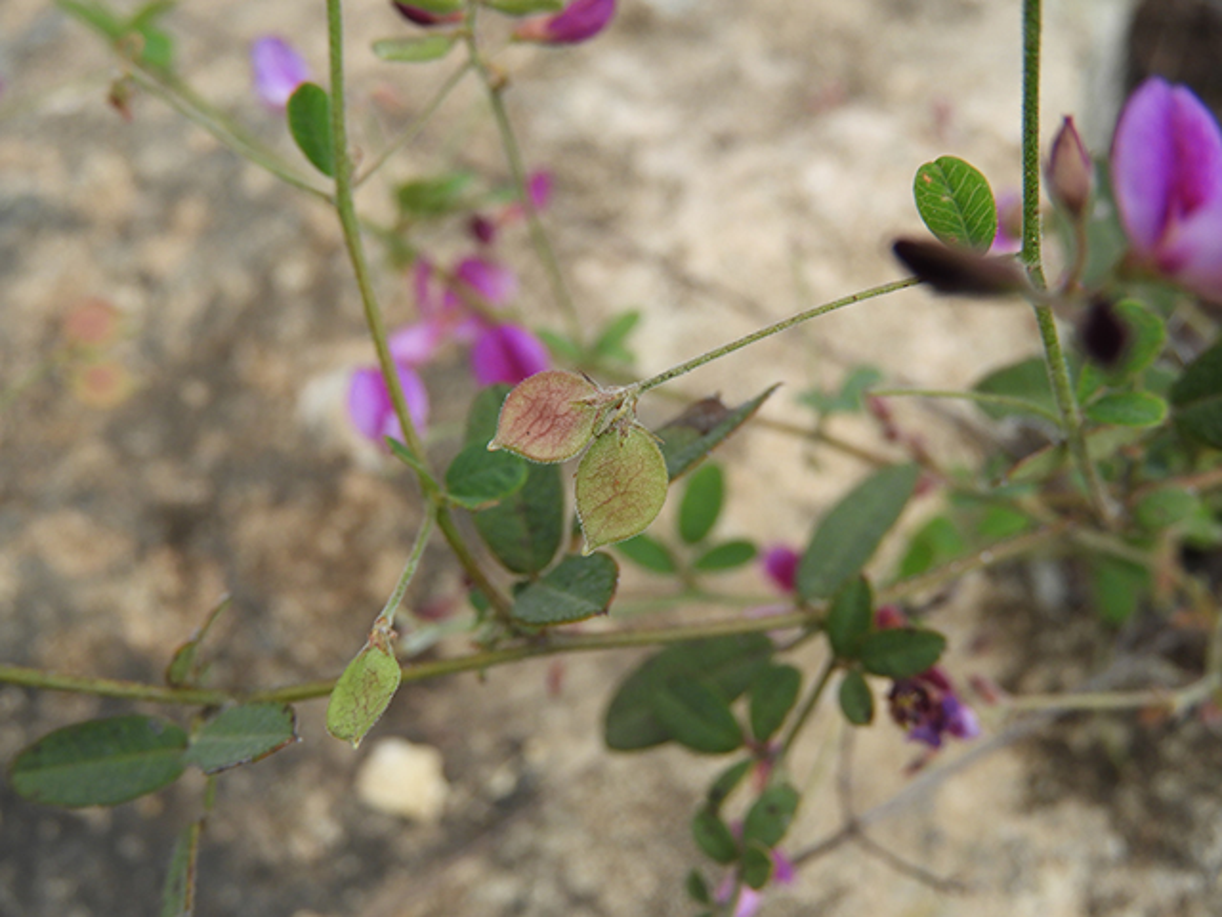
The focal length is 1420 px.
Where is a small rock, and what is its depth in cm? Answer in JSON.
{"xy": [403, 780], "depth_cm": 8.7}
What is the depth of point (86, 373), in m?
0.10
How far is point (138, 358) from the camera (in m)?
0.10
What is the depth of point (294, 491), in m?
0.10
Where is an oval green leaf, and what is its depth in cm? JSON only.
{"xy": [100, 763], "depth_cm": 5.6}
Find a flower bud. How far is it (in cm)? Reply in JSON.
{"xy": [1070, 170], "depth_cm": 4.7}
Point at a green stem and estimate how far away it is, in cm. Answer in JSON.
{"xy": [524, 184], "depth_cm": 7.5}
